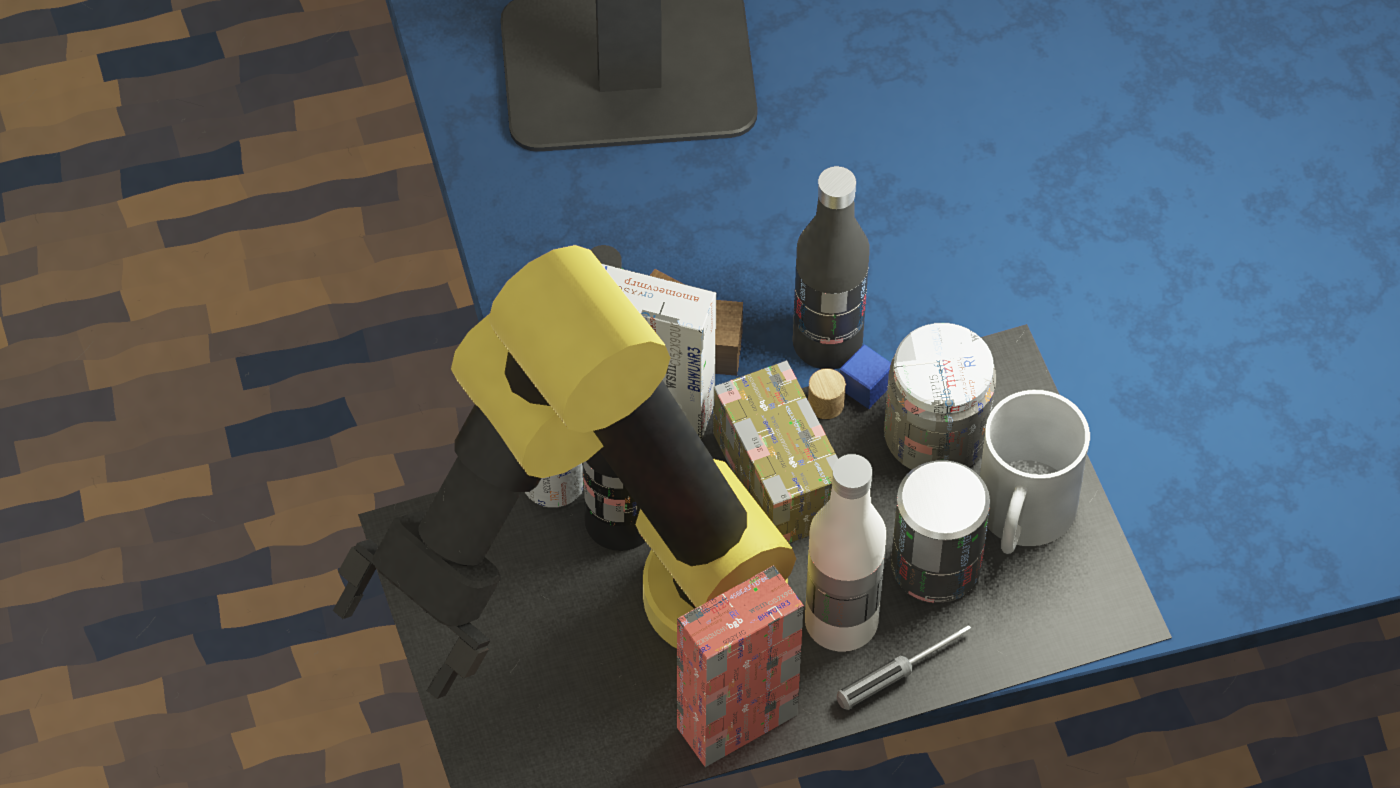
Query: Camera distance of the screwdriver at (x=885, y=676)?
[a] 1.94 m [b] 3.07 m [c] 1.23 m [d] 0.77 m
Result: [b] 3.07 m
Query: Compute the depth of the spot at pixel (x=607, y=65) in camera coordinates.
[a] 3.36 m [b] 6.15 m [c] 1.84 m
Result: [a] 3.36 m
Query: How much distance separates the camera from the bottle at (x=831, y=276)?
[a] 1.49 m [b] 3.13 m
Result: [b] 3.13 m
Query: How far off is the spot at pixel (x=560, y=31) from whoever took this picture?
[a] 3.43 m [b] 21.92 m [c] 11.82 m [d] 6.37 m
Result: [a] 3.43 m
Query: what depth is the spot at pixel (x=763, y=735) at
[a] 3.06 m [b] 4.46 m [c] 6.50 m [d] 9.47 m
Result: [a] 3.06 m
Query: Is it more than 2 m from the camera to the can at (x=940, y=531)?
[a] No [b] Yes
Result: [b] Yes
